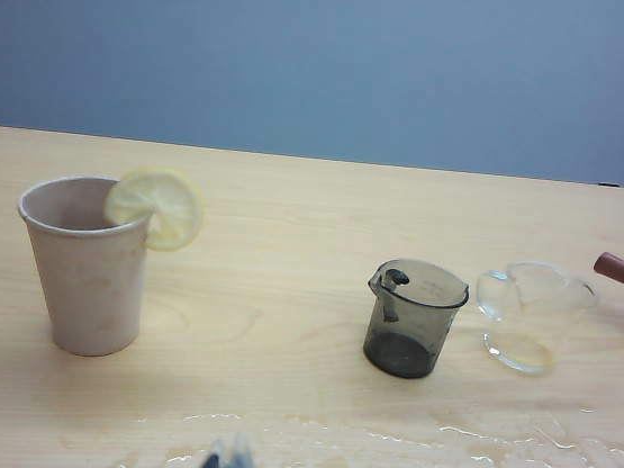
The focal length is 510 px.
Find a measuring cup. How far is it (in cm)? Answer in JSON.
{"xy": [425, 314], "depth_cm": 31.0}
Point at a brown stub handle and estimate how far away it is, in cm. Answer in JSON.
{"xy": [607, 264], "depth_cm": 44.3}
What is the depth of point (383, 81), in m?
0.68
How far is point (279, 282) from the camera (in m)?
0.43
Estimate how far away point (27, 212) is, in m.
0.28
